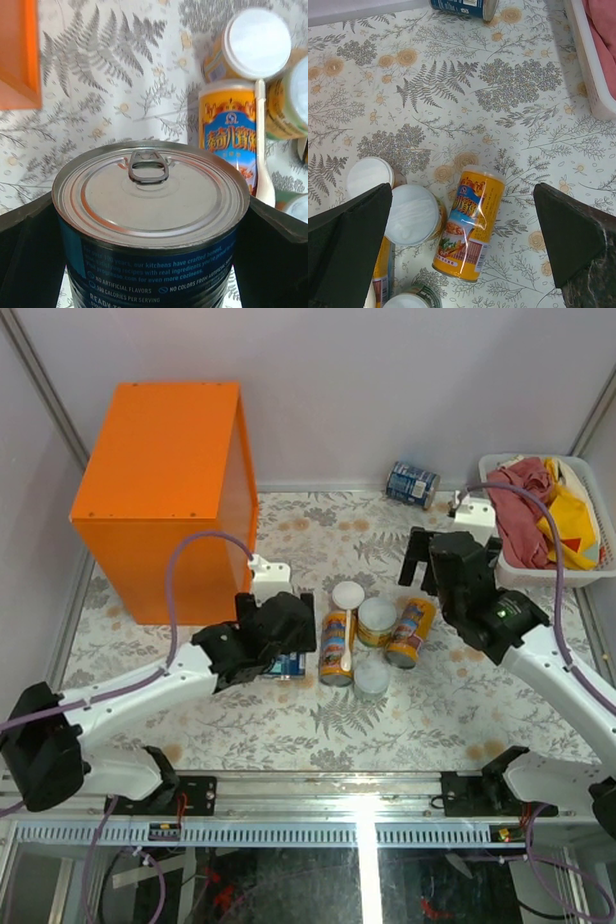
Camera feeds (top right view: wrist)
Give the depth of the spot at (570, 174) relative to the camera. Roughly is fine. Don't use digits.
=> Thirty-nine centimetres.
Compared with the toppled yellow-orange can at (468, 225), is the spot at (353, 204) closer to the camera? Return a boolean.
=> True
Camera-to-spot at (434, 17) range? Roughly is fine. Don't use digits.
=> Fifty centimetres.
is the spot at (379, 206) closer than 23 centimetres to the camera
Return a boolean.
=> True
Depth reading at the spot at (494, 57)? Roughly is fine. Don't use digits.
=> Forty-six centimetres.
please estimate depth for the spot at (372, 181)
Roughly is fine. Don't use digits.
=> Thirty-four centimetres.
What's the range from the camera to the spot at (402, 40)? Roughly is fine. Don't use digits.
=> Forty-nine centimetres.
